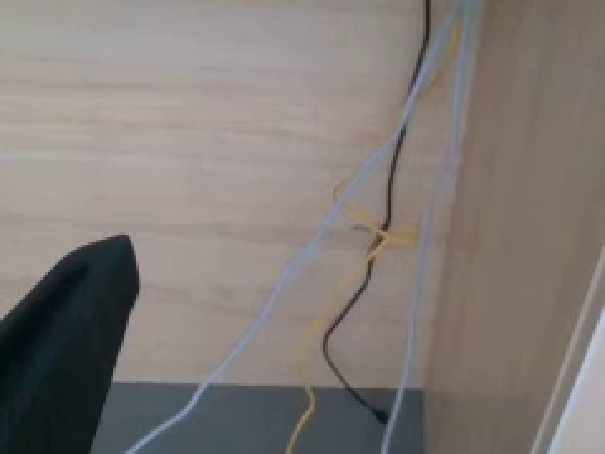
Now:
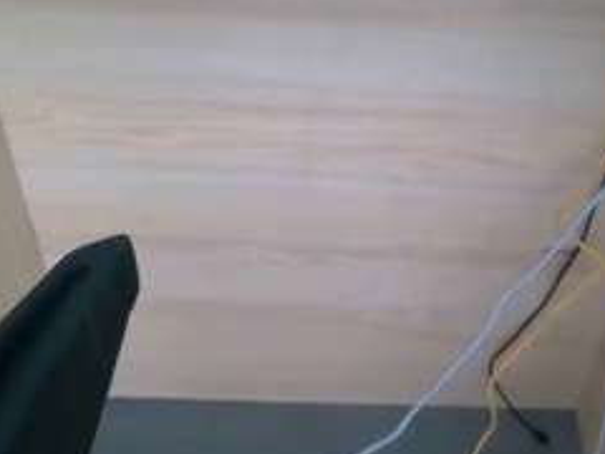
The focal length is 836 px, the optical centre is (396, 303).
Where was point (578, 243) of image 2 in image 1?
[385, 217]
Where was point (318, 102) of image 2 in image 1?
[92, 74]
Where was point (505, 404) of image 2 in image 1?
[339, 384]
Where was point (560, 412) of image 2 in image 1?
[405, 394]
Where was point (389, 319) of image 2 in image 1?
[215, 296]
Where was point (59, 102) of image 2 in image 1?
out of view
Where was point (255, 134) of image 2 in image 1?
[38, 108]
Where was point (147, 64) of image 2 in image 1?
out of view
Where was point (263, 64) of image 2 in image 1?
[28, 36]
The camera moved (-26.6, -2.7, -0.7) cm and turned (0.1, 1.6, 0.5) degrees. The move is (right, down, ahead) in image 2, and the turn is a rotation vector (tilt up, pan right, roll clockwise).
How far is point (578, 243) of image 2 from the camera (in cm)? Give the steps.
Match in image 1: (385, 217)
Lens distortion: small
Without the rotation = (385, 217) rotated by (-0.1, -1.6, -0.5) degrees = (361, 219)
Parallax in x = 361 - 578 = -217 px
Pixels from centre = 361 - 396 = -35 px
Depth = (focal length · move right - pixels from centre · move ahead) / parallax = (836 · (-26.6) - (-35) · (-0.7)) / (-217) = (-22237.6 - 24.5) / (-217) = -22262.1 / (-217) = 102.6 cm
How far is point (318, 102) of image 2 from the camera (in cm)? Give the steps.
Match in image 1: (92, 74)
Lens distortion: small
Without the rotation = (92, 74) rotated by (-0.1, -1.6, -0.5) degrees = (63, 76)
Parallax in x = 63 - 318 = -255 px
Pixels from centre = 63 - 396 = -333 px
Depth = (focal length · move right - pixels from centre · move ahead) / parallax = (836 · (-26.6) - (-333) · (-0.7)) / (-255) = (-22237.6 - 233.1) / (-255) = -22470.7 / (-255) = 88.1 cm
